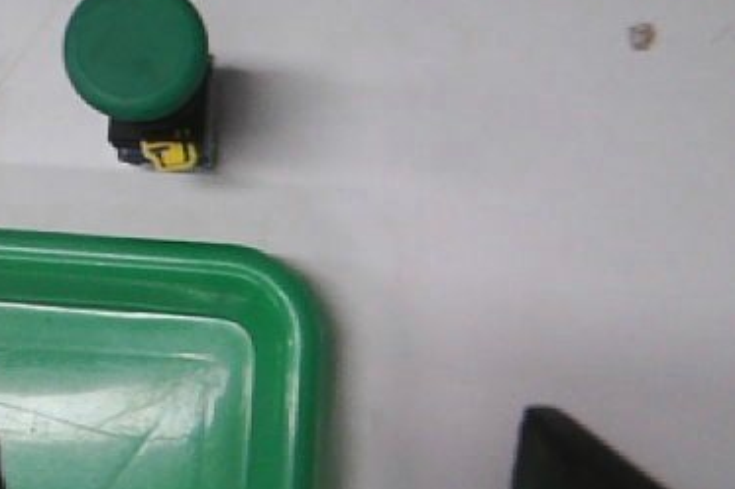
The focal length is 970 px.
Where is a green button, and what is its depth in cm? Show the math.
Position in the image: (136, 44)
Endpoints: (65, 50), (207, 50)
Size in the image = 207 - 65 = 142 px
Real size ≈ 3.7 cm
Distance from the camera = focal length * real size / size in the image = 970 * 3.7 / 142 = 25.3 cm
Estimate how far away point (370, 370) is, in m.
0.31
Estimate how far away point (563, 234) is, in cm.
31.4
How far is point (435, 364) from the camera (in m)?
0.31
